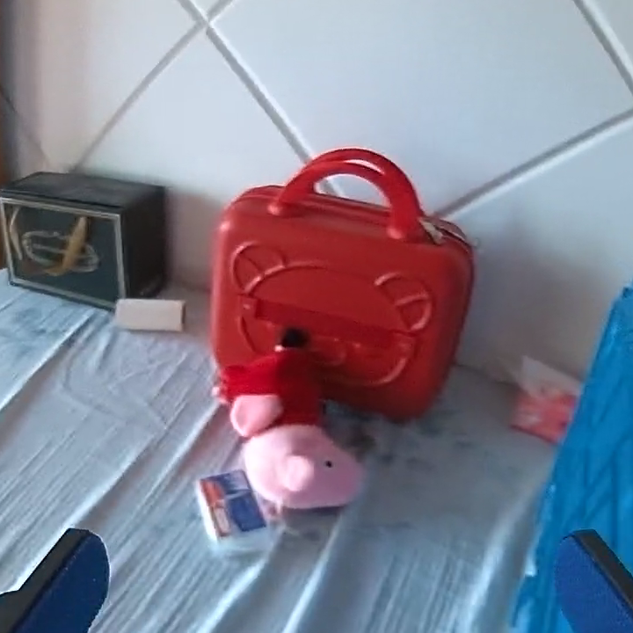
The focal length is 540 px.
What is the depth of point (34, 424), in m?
0.569
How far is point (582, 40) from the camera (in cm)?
50.2
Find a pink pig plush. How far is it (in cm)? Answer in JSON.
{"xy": [295, 467], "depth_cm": 48.7}
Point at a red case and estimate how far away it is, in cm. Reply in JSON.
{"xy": [378, 285], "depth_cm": 55.6}
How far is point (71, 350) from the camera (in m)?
0.691
